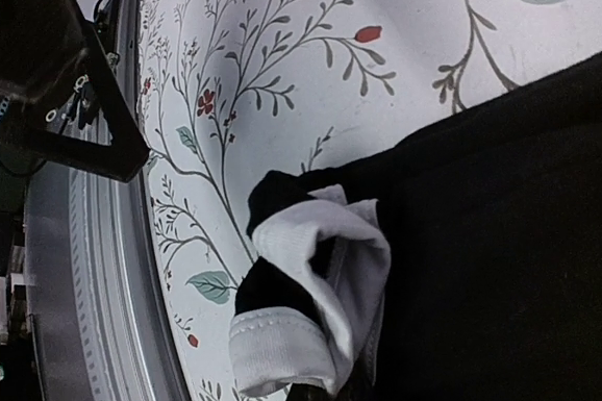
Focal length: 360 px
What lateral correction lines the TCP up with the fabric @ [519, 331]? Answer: 1.8 in to the right
